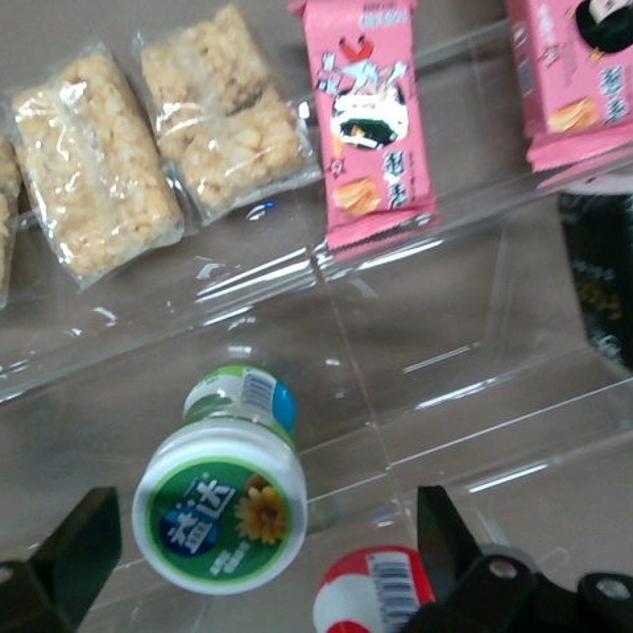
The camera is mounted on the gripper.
The physical width of the green gum near x=223, y=501 comes out to 5.2 centimeters.
The range from the camera to the green gum near x=223, y=501 is 15.6 centimeters.
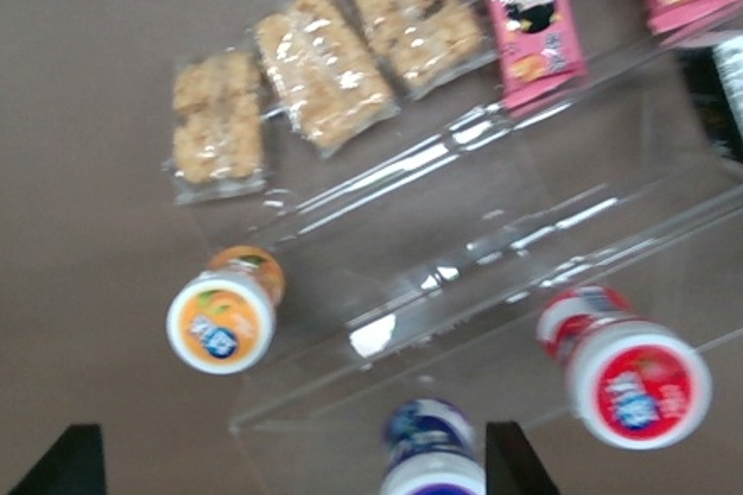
The physical width of the orange bottle near x=222, y=311 comes out to 5.4 centimeters.
The range from the camera to the orange bottle near x=222, y=311 is 35.0 centimeters.
